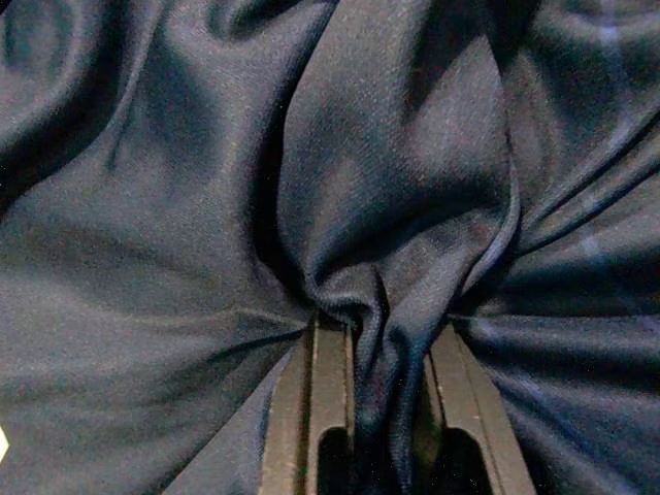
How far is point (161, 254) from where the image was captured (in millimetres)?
110

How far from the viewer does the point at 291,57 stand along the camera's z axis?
0.08 meters

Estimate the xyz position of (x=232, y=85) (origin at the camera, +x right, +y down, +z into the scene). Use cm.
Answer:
(-2.1, -3.3, 8.8)

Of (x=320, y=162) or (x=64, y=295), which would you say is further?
(x=64, y=295)

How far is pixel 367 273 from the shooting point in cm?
8.9

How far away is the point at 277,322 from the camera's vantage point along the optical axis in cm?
10.4

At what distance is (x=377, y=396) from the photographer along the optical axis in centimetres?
8.1

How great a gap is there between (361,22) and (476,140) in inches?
1.18

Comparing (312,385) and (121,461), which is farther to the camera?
(121,461)

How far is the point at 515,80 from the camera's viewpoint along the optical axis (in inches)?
3.54

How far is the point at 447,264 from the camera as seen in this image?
0.09 metres

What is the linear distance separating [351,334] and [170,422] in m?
0.06

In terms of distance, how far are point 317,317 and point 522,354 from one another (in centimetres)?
4.5

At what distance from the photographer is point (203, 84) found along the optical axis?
9.1 cm

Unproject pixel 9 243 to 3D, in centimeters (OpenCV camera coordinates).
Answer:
(-9.8, 0.0, 12.6)

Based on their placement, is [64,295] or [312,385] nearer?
[312,385]

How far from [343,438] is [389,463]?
2.0 cm

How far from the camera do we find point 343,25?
0.241 ft

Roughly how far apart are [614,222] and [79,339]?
13.6cm

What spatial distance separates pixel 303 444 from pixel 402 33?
6.9cm

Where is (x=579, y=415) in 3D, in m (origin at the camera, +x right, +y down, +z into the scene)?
(0.050, 0.035, 0.084)
